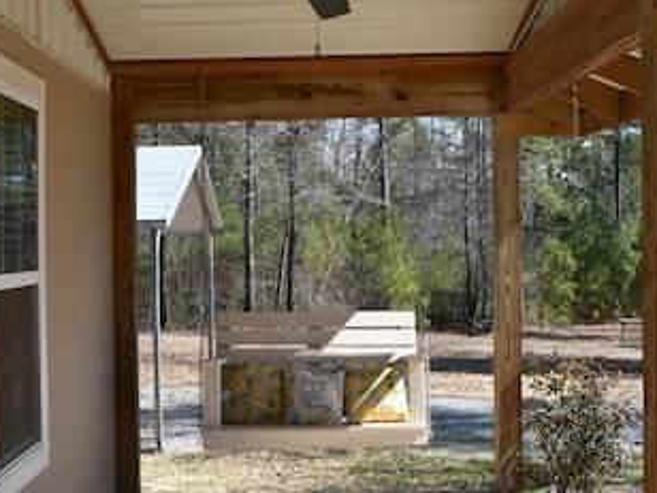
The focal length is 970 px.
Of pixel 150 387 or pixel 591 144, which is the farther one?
pixel 591 144

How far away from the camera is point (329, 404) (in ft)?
19.4

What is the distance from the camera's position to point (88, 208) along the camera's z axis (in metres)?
4.94

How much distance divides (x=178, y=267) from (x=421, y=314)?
4.63 m

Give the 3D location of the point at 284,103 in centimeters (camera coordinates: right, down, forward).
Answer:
(-25, -83, 559)

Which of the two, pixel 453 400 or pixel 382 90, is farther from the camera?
pixel 453 400

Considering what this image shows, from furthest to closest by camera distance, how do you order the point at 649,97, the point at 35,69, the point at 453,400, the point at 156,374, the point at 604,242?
the point at 604,242 → the point at 453,400 → the point at 156,374 → the point at 35,69 → the point at 649,97

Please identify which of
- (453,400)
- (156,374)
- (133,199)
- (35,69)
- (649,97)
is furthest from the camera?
(453,400)

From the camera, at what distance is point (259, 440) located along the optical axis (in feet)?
18.8

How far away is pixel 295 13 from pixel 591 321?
11602mm

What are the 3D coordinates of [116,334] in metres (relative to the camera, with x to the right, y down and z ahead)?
(-1.19, 0.49, 5.46)

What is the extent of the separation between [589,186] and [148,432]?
33.6ft

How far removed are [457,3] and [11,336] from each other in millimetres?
2634

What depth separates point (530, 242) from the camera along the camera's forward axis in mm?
16816

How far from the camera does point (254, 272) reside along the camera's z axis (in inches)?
644

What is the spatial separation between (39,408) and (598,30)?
2.65 metres

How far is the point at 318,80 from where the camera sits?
5.56m

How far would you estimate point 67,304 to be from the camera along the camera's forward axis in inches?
174

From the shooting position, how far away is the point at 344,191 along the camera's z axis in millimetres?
16945

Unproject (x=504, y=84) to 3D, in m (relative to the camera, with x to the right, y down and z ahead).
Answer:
(1.00, -0.92, 5.53)

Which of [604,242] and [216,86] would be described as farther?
[604,242]

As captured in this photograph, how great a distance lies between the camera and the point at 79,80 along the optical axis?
4.75 metres

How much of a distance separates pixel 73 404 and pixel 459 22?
269 cm
